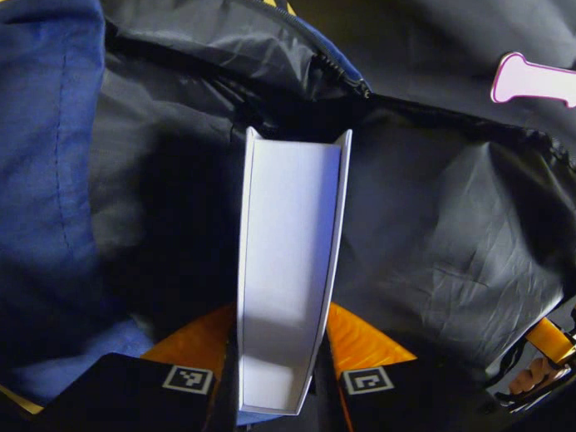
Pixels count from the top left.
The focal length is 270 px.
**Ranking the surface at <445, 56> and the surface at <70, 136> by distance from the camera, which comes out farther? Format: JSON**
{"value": "surface at <445, 56>"}

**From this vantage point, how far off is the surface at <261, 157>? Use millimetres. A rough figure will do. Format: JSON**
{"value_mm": 92}

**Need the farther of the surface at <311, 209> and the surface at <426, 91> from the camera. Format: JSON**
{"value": "surface at <426, 91>"}

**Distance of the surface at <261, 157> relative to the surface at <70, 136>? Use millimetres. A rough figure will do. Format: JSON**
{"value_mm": 86}

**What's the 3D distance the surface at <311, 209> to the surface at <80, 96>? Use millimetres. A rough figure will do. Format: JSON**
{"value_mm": 113}

